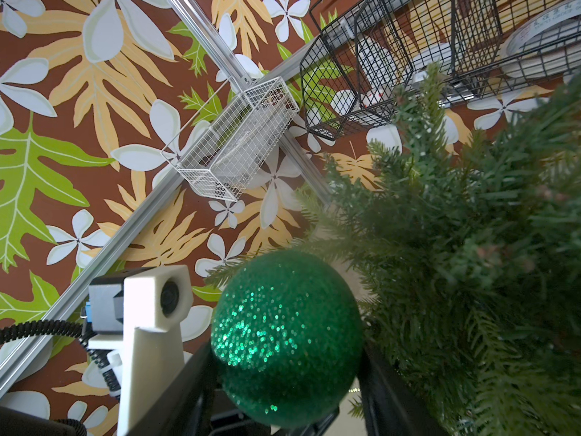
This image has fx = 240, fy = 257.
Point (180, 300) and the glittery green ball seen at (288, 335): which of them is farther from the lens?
point (180, 300)
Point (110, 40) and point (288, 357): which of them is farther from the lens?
point (110, 40)
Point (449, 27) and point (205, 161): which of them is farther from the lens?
point (205, 161)
